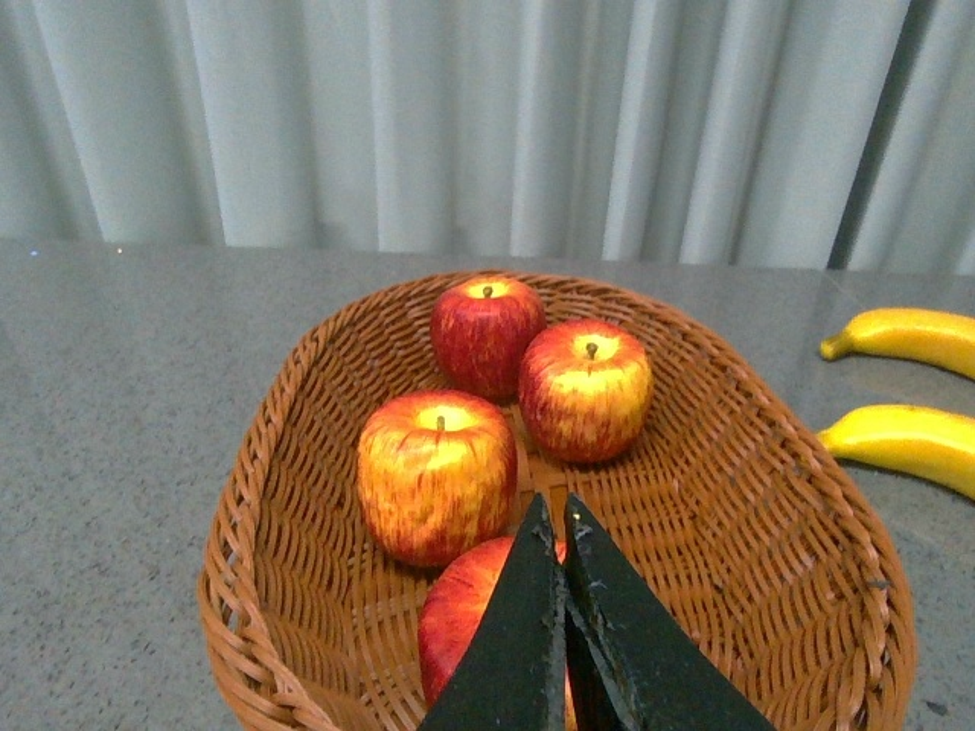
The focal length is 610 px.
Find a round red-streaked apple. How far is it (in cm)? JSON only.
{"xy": [587, 373], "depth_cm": 29.8}
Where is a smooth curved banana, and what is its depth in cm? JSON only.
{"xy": [925, 442], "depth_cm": 33.2}
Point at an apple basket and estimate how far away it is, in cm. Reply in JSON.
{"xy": [759, 544], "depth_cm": 25.6}
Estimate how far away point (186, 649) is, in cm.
24.1
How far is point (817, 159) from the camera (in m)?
0.60
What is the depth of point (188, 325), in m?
0.49
